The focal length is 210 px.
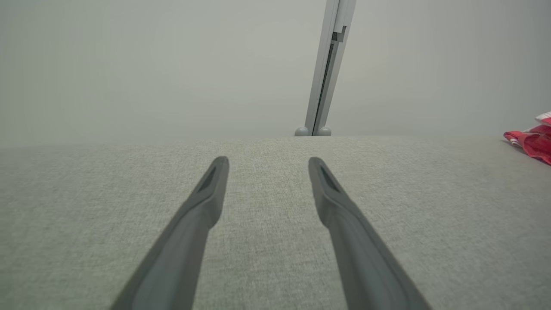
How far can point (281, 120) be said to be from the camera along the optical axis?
58.2cm

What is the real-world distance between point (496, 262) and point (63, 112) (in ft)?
2.45

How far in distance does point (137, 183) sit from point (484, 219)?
0.29 m

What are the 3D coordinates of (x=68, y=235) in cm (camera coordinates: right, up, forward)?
(-13.5, -5.6, 13.1)

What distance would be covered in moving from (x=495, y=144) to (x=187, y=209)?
1.549 feet

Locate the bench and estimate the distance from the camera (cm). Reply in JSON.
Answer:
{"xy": [430, 194], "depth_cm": 19.2}

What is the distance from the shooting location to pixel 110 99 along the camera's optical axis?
475 millimetres

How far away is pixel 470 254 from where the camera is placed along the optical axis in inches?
5.41

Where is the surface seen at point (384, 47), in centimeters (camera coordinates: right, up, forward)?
(27.3, 25.7, 52.3)

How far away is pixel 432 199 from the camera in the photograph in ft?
0.61

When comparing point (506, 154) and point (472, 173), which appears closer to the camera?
point (472, 173)

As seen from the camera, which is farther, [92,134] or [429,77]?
[429,77]

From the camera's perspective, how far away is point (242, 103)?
1.758ft

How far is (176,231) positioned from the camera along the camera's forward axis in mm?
65

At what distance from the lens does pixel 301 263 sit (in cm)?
12.6

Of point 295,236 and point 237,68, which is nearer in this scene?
point 295,236

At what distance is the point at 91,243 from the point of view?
0.13m

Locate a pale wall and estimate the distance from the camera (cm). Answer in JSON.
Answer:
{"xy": [129, 64], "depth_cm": 44.6}

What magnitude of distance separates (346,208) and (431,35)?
66.6cm
